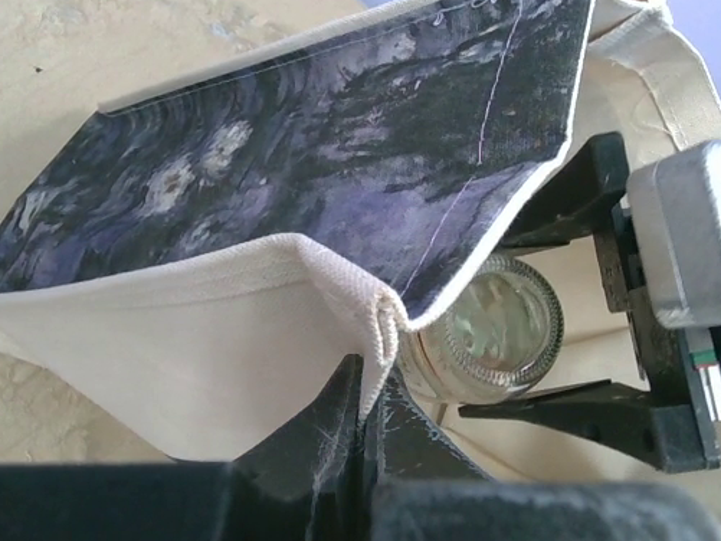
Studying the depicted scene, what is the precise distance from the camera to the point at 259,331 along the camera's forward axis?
137 millimetres

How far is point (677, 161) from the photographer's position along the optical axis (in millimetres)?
132

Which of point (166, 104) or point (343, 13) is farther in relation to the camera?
point (343, 13)

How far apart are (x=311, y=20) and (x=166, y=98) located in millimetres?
248

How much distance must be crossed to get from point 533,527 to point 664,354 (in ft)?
0.61

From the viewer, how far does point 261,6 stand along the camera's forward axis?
488mm

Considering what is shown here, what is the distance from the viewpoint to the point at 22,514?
3.2 centimetres

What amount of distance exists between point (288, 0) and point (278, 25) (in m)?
0.04

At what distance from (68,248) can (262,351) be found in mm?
172

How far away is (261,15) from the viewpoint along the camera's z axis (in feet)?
1.59

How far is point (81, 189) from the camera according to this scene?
1.012 ft

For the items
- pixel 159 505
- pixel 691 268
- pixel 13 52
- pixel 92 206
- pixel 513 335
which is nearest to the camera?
pixel 159 505

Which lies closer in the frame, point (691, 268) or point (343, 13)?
point (691, 268)

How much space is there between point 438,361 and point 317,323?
115mm

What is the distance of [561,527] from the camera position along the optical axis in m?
0.03

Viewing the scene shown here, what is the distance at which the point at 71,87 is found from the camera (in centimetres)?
37.5

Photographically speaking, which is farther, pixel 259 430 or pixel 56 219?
pixel 56 219

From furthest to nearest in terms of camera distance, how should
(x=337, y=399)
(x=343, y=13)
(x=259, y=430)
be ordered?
(x=343, y=13), (x=259, y=430), (x=337, y=399)

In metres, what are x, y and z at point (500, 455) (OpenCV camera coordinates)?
(0.102, 0.135, 0.401)

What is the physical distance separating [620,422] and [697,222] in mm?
96

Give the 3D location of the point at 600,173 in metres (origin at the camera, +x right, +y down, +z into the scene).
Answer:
(0.083, -0.034, 0.187)

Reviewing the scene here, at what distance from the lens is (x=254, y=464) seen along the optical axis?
79mm

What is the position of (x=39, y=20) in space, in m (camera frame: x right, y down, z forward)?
(-0.209, -0.163, 0.379)
